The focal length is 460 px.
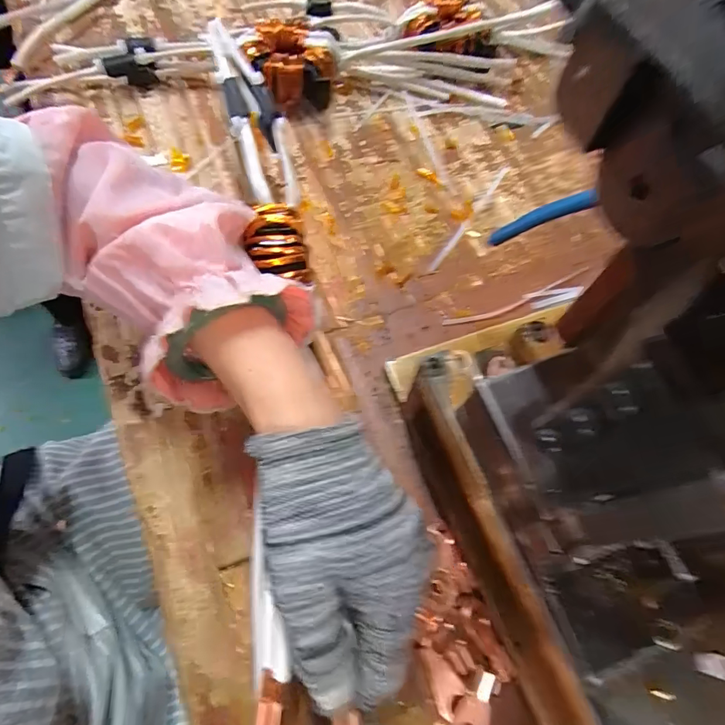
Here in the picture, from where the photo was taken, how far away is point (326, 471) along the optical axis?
19.0 cm

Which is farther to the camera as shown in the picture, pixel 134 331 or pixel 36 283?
pixel 134 331

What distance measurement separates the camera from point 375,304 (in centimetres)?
37.5

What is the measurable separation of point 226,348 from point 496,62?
450 millimetres

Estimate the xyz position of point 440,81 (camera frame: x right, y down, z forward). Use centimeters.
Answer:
(8.2, -29.9, 48.4)

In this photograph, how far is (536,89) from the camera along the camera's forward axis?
0.485 metres

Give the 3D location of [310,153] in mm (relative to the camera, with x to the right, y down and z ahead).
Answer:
(-50, -201, 440)

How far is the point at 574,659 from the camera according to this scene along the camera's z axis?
0.199m

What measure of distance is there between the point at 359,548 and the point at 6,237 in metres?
0.230

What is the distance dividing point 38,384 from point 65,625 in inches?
35.96

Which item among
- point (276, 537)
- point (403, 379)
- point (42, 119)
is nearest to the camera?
point (276, 537)

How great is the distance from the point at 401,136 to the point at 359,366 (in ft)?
0.836

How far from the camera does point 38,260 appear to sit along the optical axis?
0.803 ft

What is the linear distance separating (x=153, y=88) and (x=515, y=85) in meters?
0.373

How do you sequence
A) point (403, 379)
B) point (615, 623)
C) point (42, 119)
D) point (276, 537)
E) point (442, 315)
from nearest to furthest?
point (276, 537)
point (615, 623)
point (42, 119)
point (403, 379)
point (442, 315)

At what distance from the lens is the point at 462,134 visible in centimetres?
46.0

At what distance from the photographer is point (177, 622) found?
271 millimetres

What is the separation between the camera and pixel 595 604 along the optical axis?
8.08 inches

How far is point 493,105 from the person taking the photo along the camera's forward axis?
18.86 inches

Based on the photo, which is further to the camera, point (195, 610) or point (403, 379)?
point (403, 379)

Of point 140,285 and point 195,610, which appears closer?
point 140,285

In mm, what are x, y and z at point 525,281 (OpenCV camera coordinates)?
(141, -70, 393)

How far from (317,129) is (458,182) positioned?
15.0 cm
